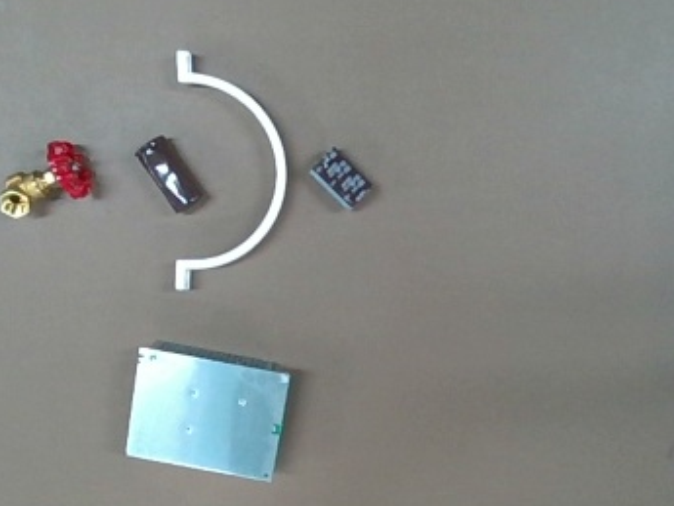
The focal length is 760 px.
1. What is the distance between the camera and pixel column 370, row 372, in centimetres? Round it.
67
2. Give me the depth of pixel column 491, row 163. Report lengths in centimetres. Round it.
66
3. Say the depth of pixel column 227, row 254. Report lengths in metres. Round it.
0.64
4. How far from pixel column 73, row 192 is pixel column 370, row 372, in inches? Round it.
12
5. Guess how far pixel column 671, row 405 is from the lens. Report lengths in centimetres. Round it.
68
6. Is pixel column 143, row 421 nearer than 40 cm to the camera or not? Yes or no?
no
